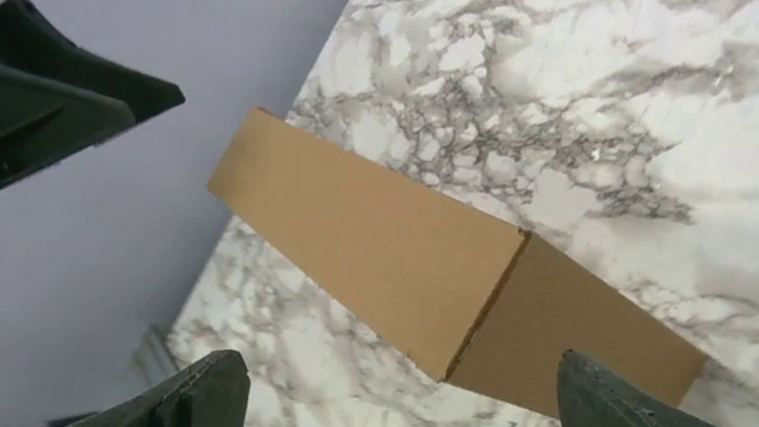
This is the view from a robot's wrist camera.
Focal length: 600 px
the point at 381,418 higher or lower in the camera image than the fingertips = lower
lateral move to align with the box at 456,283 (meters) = right by 0.02
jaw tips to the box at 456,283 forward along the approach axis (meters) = 0.06
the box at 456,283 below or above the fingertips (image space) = above
